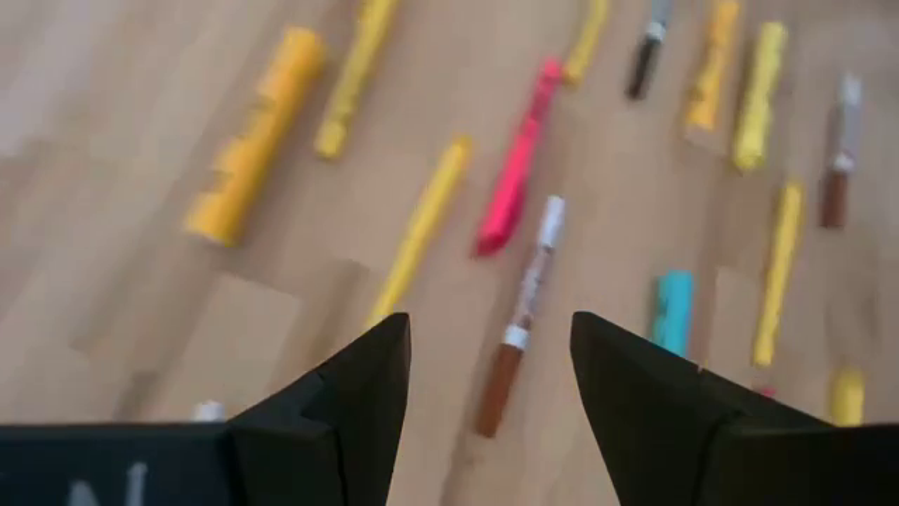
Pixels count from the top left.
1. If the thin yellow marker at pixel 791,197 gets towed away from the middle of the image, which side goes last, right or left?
Left
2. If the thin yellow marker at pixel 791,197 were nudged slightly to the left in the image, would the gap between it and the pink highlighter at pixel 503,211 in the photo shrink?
Yes
